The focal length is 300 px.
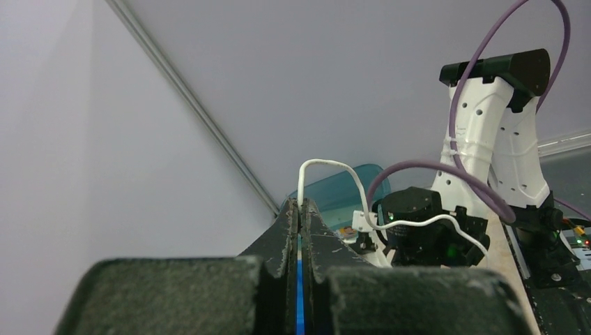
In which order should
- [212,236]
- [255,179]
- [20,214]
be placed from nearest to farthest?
[20,214]
[212,236]
[255,179]

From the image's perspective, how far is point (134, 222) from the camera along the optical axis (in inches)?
28.41

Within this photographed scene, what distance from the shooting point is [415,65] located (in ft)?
2.498

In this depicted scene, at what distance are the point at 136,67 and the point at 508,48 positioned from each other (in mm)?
953

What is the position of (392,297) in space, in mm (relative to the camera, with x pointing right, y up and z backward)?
(12, -17, -40)

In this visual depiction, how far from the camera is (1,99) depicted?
56.6cm

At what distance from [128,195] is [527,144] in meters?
0.818

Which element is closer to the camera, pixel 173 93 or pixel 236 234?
pixel 173 93

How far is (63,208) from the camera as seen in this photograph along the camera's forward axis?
1.986 ft

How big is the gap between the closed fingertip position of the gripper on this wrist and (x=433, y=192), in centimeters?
25.5

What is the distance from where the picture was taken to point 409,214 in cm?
33.6

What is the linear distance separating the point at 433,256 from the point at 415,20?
0.583 metres

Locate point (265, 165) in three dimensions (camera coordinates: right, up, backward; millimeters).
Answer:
(-124, 6, -1081)

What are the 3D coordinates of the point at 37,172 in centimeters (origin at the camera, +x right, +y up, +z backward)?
(-51.6, -0.9, -58.5)

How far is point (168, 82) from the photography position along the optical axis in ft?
3.026

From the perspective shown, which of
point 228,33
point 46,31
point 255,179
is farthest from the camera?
point 255,179

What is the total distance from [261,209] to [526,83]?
916mm

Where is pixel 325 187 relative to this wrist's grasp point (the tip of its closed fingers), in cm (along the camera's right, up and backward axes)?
(8.5, -4.9, -88.7)

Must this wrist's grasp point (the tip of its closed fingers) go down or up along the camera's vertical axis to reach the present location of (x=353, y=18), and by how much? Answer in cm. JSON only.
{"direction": "up", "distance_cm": 38.3}

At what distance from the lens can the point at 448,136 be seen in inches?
16.12

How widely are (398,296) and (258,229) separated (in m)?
0.069

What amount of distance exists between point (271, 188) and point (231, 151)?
8.27 inches

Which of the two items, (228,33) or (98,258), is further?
(228,33)

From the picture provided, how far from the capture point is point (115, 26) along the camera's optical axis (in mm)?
818

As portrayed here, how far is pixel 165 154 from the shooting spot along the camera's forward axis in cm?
84.4

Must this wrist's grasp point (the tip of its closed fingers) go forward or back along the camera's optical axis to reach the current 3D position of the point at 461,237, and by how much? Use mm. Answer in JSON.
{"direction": "forward", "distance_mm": 207}

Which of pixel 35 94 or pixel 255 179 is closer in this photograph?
pixel 35 94
